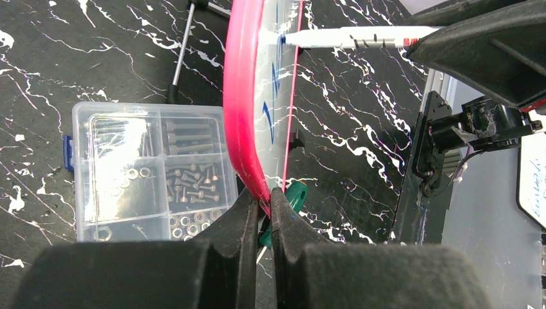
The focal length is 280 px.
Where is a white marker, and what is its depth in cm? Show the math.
Position in the image: (376, 37)
Endpoints: (362, 26), (362, 47)
Size in pixels = 47 − 26 = 21 px
Physical size ≈ 1.0 cm
Depth = focal length × physical size ÷ size in pixels = 280 × 1.0 ÷ 21 = 13.3 cm
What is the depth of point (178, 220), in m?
0.240
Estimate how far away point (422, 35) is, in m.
0.138
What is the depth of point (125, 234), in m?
0.218
